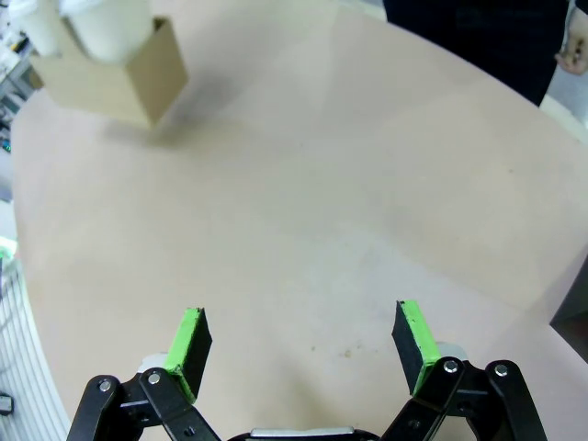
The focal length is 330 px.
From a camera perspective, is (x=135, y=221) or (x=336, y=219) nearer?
(x=336, y=219)

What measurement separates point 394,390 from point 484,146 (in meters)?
0.22

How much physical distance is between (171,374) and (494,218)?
0.847 feet

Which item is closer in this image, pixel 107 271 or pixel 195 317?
pixel 195 317

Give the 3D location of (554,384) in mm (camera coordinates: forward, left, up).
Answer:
(178, -200, -119)

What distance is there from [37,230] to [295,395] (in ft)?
1.43

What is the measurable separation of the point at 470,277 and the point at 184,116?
35.7cm

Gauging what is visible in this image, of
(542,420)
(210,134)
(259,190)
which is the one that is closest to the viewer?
(542,420)

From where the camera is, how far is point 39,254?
1.229ft

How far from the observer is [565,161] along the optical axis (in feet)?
0.78

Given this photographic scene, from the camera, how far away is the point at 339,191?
0.947 ft

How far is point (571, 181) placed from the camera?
230 mm

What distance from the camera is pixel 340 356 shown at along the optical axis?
237 mm

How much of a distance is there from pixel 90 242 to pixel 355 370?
325 mm

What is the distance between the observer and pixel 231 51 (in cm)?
41.3

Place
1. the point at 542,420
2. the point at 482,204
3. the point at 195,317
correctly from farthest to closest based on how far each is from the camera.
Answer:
1. the point at 482,204
2. the point at 542,420
3. the point at 195,317

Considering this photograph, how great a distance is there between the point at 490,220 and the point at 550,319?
97mm

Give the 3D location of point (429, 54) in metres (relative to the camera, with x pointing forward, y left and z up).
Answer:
(0.324, -0.155, 0.198)

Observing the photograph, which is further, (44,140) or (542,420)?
(44,140)

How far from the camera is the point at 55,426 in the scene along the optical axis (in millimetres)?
418

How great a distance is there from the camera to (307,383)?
235 millimetres

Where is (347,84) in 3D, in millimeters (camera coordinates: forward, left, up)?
(334, -58, 154)

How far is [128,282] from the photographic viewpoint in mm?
313
